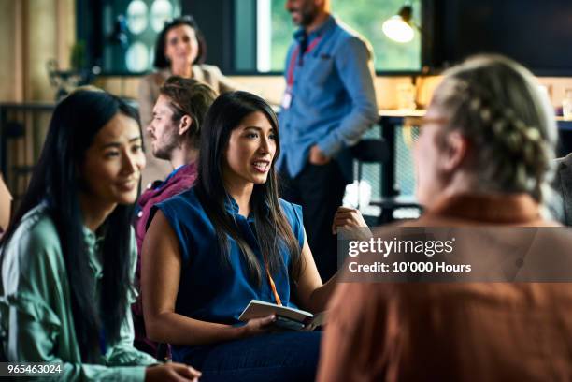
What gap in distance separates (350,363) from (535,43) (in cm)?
877

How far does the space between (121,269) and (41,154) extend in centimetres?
31

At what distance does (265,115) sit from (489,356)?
7.78ft

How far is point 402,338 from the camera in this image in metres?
1.90

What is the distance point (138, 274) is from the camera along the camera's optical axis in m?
4.69

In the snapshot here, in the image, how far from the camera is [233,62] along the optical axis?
12.8 m

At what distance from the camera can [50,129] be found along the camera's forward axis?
288 centimetres

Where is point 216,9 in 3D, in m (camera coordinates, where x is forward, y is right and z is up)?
(12.91, -0.56, 1.44)

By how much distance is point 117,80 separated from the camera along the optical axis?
13923 millimetres

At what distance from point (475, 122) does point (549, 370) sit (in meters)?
0.31

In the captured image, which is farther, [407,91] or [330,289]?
[407,91]

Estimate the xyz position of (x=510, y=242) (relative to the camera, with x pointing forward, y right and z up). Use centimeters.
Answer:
(209, 29, -7)

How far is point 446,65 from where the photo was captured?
11528 mm

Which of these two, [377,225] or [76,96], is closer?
[76,96]

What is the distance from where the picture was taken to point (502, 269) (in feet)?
6.81

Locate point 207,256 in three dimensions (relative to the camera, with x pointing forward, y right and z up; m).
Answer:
(3.86, -0.19, -0.16)

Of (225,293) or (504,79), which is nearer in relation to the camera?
(504,79)

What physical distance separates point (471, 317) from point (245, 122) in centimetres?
234

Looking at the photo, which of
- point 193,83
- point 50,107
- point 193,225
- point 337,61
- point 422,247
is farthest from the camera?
point 50,107

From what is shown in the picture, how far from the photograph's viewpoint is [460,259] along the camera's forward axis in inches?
80.2

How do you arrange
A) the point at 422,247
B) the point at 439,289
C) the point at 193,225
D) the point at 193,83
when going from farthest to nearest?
the point at 193,83
the point at 193,225
the point at 422,247
the point at 439,289

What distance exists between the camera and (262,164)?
13.6ft

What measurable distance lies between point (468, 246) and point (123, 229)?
3.80 feet
